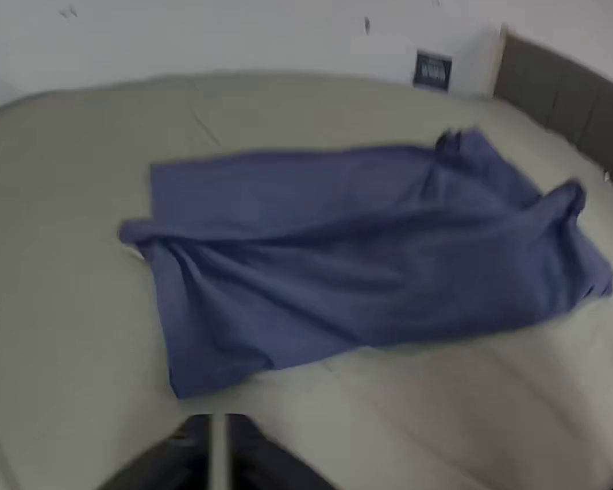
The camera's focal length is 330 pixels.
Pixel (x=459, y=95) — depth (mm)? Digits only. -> 724
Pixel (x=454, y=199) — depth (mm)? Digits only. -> 321
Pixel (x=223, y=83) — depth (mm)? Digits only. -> 566
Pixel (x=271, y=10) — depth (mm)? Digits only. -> 879
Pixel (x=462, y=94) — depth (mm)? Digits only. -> 737
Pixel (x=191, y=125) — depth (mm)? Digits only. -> 409
